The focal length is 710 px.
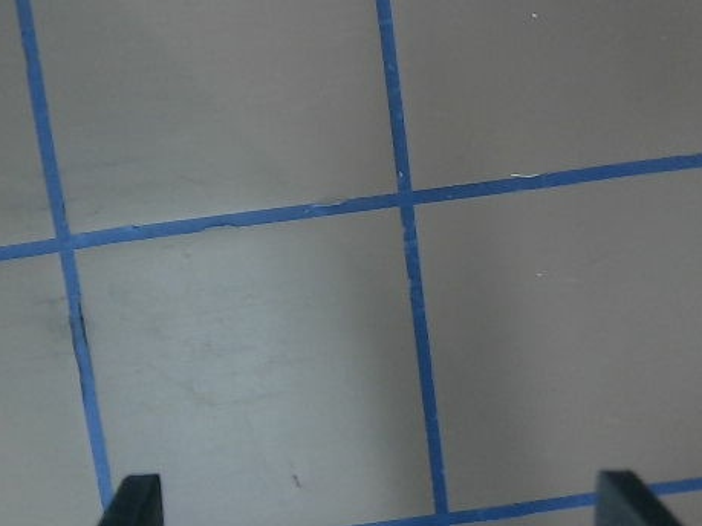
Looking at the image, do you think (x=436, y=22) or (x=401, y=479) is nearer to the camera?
(x=436, y=22)

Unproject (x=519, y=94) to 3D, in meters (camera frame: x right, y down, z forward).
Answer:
(0.116, -0.117, 0.491)

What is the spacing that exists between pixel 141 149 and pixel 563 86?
29.5 centimetres

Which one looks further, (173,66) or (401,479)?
(401,479)

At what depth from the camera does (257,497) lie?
521mm

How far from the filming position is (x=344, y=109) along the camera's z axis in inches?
19.07

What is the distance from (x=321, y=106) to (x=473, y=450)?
0.889 feet

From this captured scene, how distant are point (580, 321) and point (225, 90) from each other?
30.0cm

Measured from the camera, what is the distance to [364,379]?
0.513 m

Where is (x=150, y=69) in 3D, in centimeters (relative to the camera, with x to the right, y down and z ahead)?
(-13.6, -13.2, 47.2)

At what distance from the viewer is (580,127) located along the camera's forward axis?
1.631 feet

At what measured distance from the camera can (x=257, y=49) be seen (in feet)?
1.557

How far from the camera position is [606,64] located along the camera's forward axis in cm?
49.2

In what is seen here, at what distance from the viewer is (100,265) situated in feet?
1.603

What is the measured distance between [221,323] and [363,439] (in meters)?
0.133

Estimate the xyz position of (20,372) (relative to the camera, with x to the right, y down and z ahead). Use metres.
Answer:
(-0.234, 0.078, 0.496)

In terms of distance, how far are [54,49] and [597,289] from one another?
1.356 ft

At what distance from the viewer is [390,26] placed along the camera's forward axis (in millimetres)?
478

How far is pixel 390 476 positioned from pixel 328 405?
0.070 meters

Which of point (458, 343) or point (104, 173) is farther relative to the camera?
point (458, 343)

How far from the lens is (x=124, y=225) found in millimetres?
486
